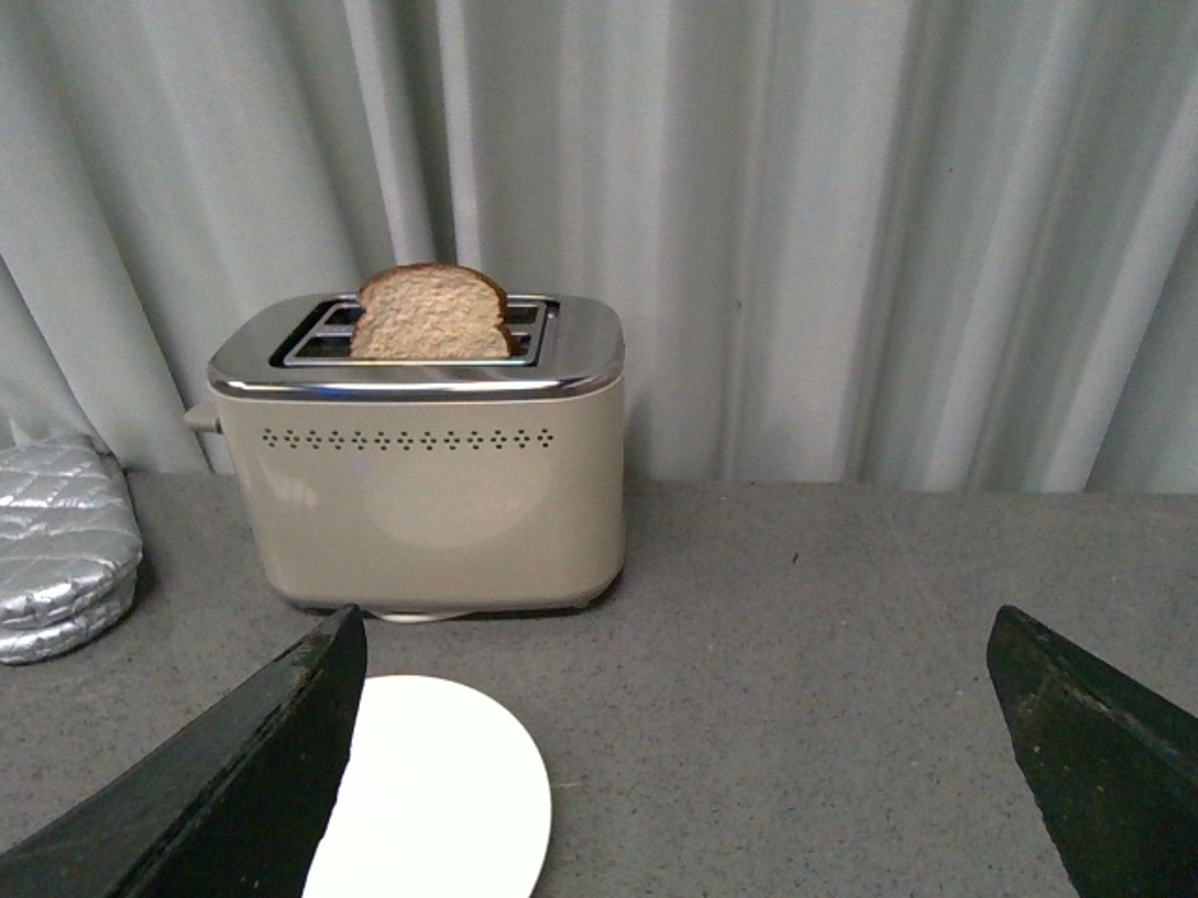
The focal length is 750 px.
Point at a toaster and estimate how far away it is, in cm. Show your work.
Location: (418, 491)
Endpoints: (231, 457), (622, 457)
Size in the image = 622 - 231 = 391 px
Physical size: about 23.5 cm
Distance from the camera = focal length * physical size / size in the image = 750 * 23.5 / 391 = 45.1 cm
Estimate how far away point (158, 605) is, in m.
0.52
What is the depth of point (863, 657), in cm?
47.3
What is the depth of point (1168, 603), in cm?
51.7
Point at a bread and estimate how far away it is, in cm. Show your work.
Location: (431, 309)
Endpoints: (364, 312), (504, 312)
Size in the image = 504 - 364 = 140 px
Physical size: about 8.6 cm
Distance from the camera = focal length * physical size / size in the image = 750 * 8.6 / 140 = 46.1 cm
